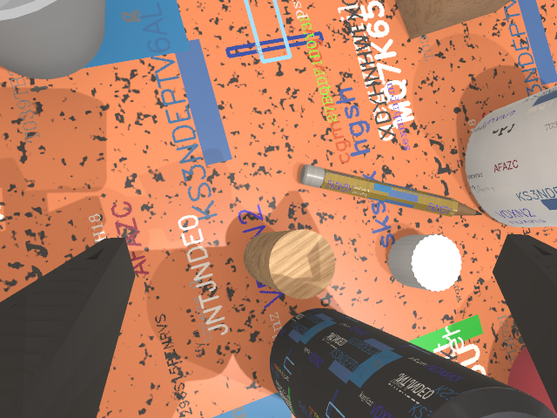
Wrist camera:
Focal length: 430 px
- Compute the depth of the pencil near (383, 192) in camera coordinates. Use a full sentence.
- The pencil near (383, 192) lies at roughly 23.2 cm from the camera.
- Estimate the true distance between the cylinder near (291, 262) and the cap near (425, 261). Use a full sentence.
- Measured point to point, the cylinder near (291, 262) and the cap near (425, 261) are 8.9 cm apart.
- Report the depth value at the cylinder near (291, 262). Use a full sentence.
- As far as I can tell, the cylinder near (291, 262) is 16.4 cm from the camera.
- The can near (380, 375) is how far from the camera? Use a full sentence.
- The camera sees the can near (380, 375) at a depth of 12.6 cm.
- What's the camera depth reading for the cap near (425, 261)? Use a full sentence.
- Measured from the camera, the cap near (425, 261) is 21.9 cm away.
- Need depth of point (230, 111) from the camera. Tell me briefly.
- Point (230, 111) lies at roughly 22.6 cm from the camera.
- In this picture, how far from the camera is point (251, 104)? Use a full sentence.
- Seen from the camera, point (251, 104) lies at a depth of 22.9 cm.
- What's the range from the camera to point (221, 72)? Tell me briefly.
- The depth at point (221, 72) is 22.6 cm.
